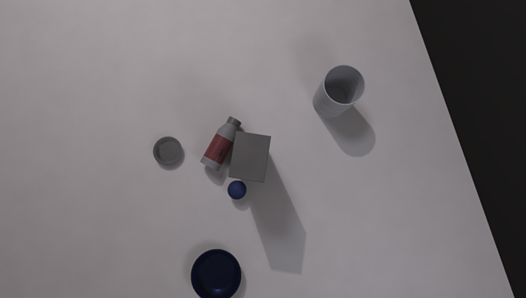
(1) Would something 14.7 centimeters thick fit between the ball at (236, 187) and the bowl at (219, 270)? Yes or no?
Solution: no
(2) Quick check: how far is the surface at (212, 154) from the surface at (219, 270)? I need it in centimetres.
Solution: 24.0
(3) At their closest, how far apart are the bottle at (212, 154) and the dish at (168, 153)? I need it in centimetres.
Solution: 4.7
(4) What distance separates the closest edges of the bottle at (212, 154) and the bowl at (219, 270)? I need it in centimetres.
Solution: 15.5
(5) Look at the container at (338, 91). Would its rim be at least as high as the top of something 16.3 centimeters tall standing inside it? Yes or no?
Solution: no
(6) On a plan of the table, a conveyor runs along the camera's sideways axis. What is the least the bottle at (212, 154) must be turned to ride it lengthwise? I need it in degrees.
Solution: 62
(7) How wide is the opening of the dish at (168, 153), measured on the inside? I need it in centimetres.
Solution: 5.7
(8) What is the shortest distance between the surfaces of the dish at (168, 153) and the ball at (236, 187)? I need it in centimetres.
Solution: 12.2
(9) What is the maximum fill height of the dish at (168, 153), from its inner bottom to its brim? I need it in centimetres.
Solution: 1.0
